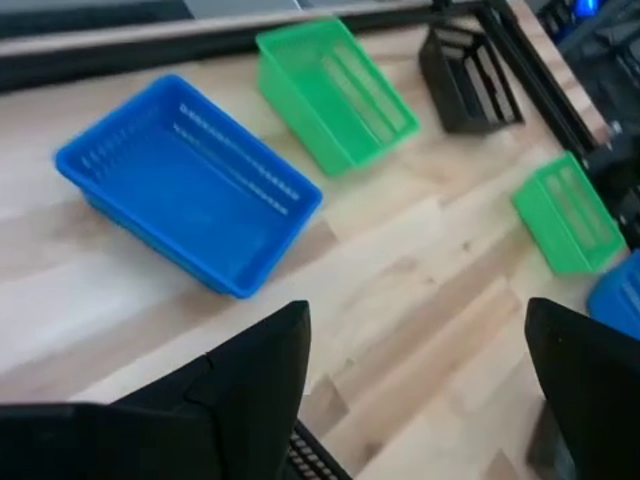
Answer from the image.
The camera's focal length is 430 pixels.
If the left and right halves of the photo were swapped, would the part of the blue basket at (168, 166) end up in the left half? no
If you stood in front of the camera, facing it, which way, left or right, would you turn your head to look straight at the blue basket at (168, 166)? right
